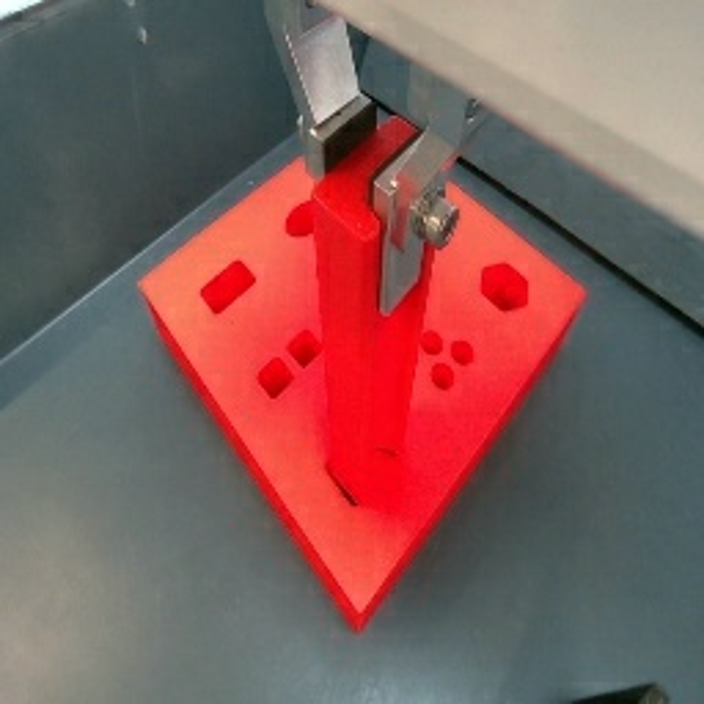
### Am I right that point 314,628 is closer to the camera than point 584,477, or not?
Yes

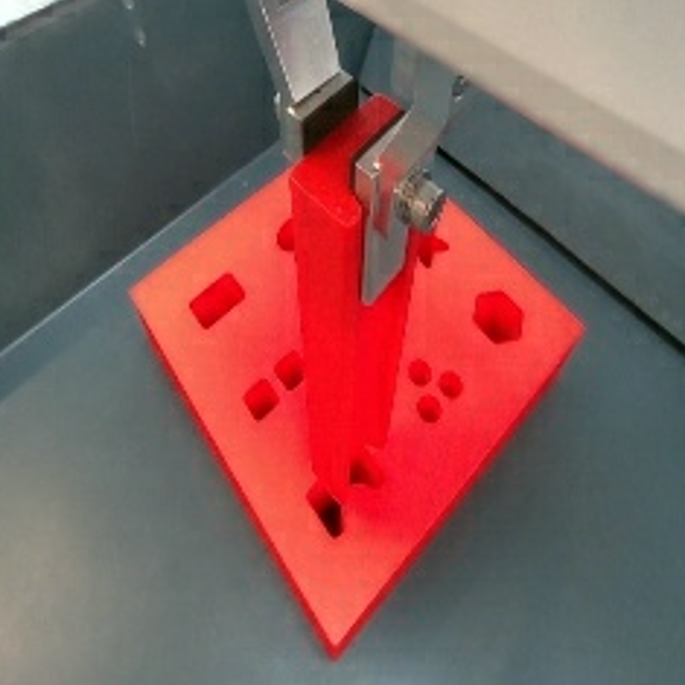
### Am I right that point 74,642 is closer to the camera than point 85,377, or not?
Yes

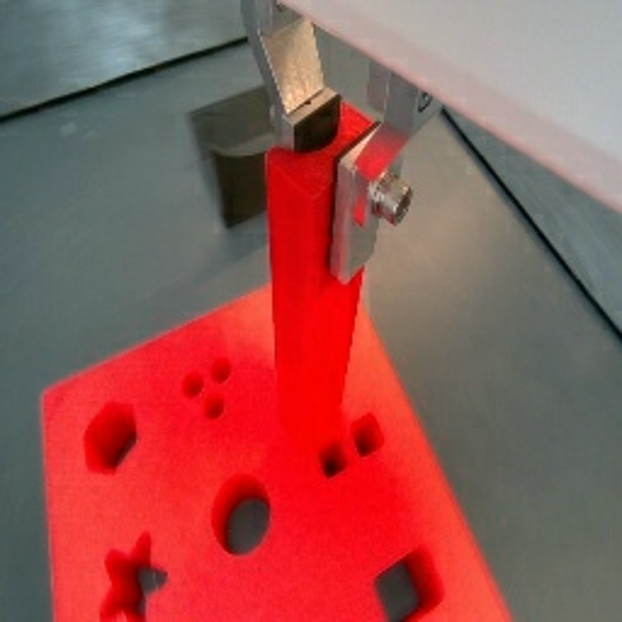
### Am I right that point 402,467 is closer to the camera than point 193,253, or not?
Yes

